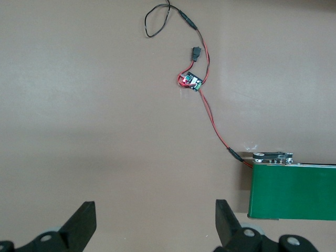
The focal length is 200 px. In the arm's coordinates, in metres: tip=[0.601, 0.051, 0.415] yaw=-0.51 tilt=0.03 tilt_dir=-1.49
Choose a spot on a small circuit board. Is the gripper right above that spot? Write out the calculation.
Small circuit board: pixel (190, 80)
Spot straight below the gripper: (163, 133)
Gap right in the picture ~ 0.077 m
Gap up in the picture ~ 0.144 m
Picture right, in the arm's axes = (cos(yaw), sin(yaw)) = (cos(-0.51), sin(-0.51)) = (0.873, -0.488)
Picture up, in the arm's axes = (-sin(yaw), cos(yaw)) = (0.488, 0.873)
Move = gap right * picture right + gap up * picture up = 0.077 * (0.873, -0.488) + 0.144 * (0.488, 0.873) = (0.137, 0.088) m
Goal = tip + move = (0.601, 0.051) + (0.137, 0.088) = (0.738, 0.139) m
Length of the move = sqrt(0.137**2 + 0.088**2) = 0.163 m
Lined up (within 0.02 m)? 0.163 >= 0.02, so no
